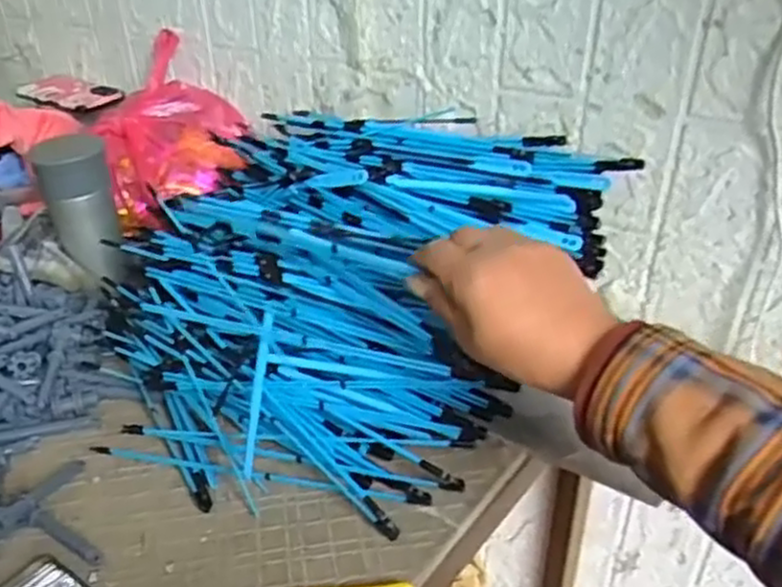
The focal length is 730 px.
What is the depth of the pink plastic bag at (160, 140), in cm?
84.9
